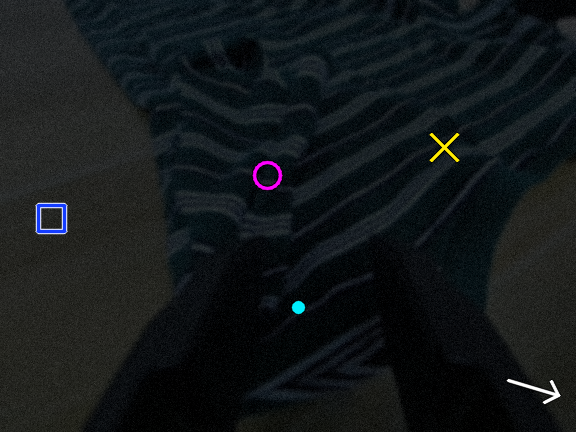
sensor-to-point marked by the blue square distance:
0.122m
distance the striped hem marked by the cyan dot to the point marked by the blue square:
0.118m
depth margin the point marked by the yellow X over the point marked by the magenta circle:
0.028m
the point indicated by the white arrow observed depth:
0.091m
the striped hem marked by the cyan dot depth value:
0.097m
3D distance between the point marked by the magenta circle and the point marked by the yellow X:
0.099m
